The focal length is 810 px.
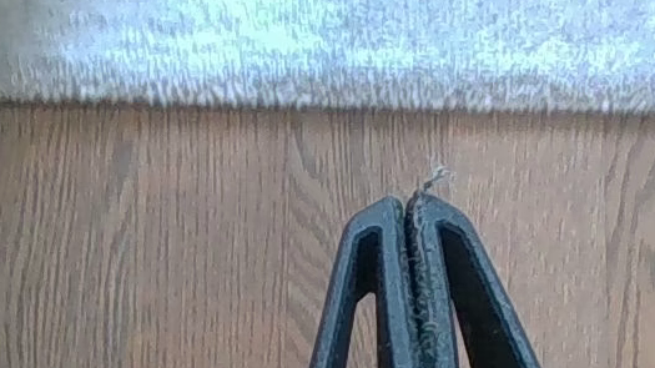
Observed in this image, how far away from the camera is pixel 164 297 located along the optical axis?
2.027 ft

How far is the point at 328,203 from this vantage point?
0.63 metres

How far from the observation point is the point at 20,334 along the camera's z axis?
2.021 feet

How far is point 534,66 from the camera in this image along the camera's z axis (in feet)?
2.11

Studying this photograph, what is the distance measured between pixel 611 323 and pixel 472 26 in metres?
0.26

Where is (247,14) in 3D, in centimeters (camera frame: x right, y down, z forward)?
(-6.4, -13.3, 65.4)

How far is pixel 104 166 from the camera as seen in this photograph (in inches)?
25.18

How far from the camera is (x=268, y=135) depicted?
64.0cm

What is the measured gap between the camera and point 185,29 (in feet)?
2.14

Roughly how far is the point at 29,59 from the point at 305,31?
21.9 cm

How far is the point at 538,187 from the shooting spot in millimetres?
626

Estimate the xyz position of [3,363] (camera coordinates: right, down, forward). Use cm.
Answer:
(-25.0, 13.9, 61.2)

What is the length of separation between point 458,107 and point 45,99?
1.067 feet

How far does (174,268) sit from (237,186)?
0.265 feet

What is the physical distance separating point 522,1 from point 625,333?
0.27m

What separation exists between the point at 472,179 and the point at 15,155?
1.180 feet

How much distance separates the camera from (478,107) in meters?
0.64

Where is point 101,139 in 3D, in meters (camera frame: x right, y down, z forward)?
(-0.179, -0.034, 0.644)
